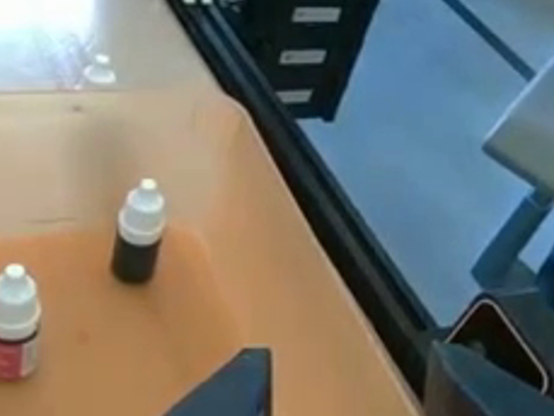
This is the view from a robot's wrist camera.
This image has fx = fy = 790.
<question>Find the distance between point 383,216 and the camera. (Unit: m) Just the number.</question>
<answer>1.720</answer>
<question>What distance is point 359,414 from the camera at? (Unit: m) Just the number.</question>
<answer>0.257</answer>
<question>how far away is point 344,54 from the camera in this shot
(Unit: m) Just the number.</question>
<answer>0.719</answer>
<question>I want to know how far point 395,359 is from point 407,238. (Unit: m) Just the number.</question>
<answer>1.368</answer>
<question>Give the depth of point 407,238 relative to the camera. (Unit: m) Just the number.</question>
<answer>1.685</answer>
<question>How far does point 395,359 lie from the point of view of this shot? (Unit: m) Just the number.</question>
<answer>0.335</answer>
